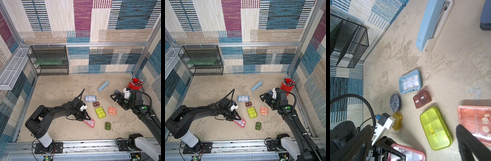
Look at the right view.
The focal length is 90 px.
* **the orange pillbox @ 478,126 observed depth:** 19.0 cm
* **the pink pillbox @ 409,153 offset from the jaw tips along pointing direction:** 10.3 cm
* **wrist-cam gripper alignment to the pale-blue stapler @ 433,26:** right 5.3 cm; up 9.9 cm
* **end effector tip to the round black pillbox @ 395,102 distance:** 31.2 cm
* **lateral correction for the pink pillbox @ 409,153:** left 1.7 cm
